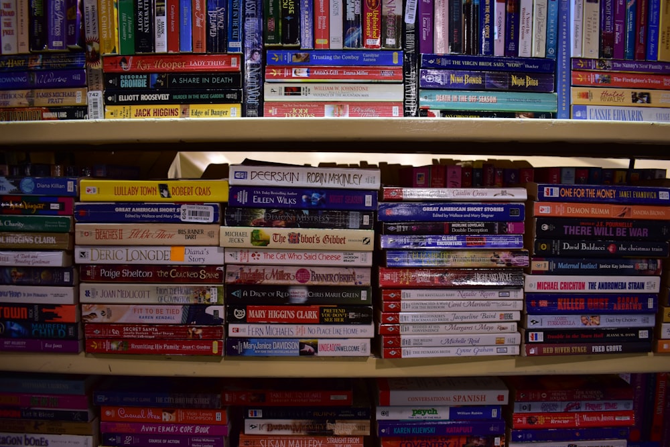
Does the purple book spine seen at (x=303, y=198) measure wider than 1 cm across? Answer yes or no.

Yes

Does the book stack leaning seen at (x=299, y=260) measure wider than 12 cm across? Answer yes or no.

Yes

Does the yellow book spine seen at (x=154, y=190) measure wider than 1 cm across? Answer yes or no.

Yes

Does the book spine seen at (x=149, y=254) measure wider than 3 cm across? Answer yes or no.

No

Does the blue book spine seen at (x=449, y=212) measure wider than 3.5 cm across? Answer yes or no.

No

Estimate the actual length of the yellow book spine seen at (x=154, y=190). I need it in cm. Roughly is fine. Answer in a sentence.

In the real world, the longest dimension of the yellow book spine seen at (x=154, y=190) is about 17 cm.

